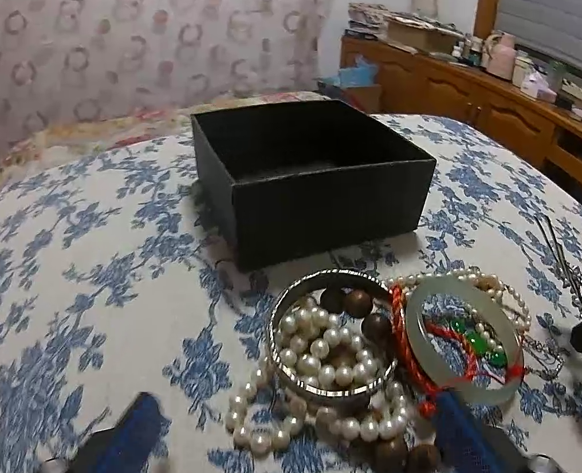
- Estimate the distance that separates the spot at 283,262 and the spot at 489,397.
Options: 13.4 cm | 20.7 cm
- 13.4 cm
- Depth estimate for the spot at 489,397, please.
Options: 33.7 cm | 23.9 cm | 17.0 cm | 12.0 cm
- 12.0 cm
- Need depth of the spot at 72,372 from the camera.
Options: 33.2 cm | 14.1 cm | 9.1 cm | 21.6 cm
- 14.1 cm
- Estimate the distance that separates the spot at 292,51 and the spot at 72,372.
Options: 34.3 cm | 224.2 cm | 119.9 cm | 64.1 cm
- 224.2 cm
- Does the gap between the lens and the spot at 278,83 exceed 110 cm?
Options: No | Yes
- Yes
- Distance of the spot at 388,315 from camera < 9.2 cm?
Options: Yes | No
- No
- Between the spot at 278,83 and the spot at 388,315, how far is it?
Options: 385.8 cm | 221.3 cm | 672.6 cm
- 221.3 cm
- please estimate depth for the spot at 283,262
Options: 20.7 cm | 97.5 cm | 44.9 cm | 211.6 cm
- 20.7 cm
